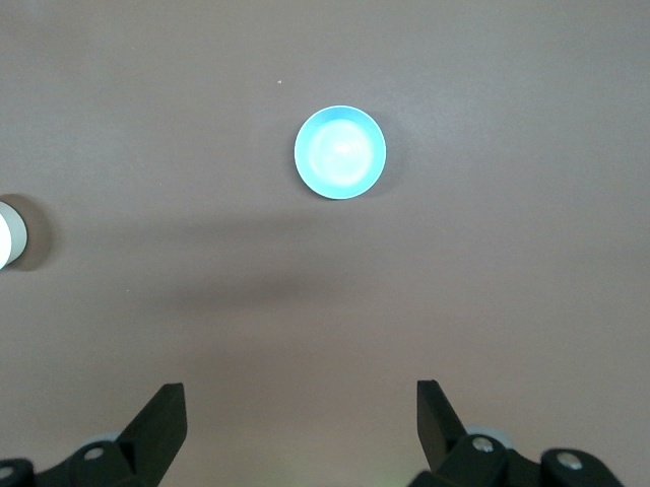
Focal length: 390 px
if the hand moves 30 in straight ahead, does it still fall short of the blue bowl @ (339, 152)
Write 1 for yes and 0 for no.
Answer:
0
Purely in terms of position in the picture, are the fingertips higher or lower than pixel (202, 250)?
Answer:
In the picture, the fingertips appear lower than pixel (202, 250).
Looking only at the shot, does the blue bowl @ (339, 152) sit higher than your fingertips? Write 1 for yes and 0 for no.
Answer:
1.
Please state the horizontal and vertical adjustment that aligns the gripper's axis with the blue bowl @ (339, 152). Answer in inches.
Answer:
Move the gripper 1.2 in to the right and 5.6 in up.
